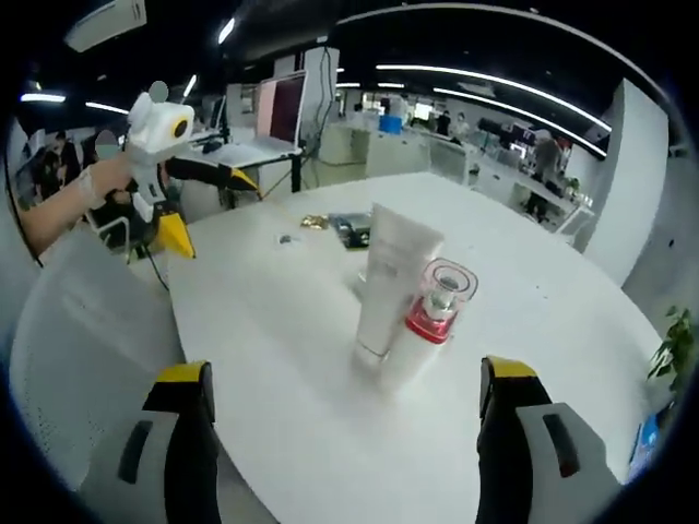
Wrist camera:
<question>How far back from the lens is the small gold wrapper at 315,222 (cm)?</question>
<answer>The small gold wrapper at 315,222 sits about 53.3 cm away.</answer>
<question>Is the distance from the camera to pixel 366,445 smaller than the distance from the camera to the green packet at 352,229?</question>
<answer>Yes</answer>
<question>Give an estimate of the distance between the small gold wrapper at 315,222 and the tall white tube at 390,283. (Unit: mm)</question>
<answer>My estimate is 379 mm.</answer>
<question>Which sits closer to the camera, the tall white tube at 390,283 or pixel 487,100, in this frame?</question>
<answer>I'd say the tall white tube at 390,283.</answer>
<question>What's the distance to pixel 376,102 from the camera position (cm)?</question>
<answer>421.4 cm or so.</answer>
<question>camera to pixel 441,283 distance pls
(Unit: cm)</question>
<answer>14.7 cm.</answer>
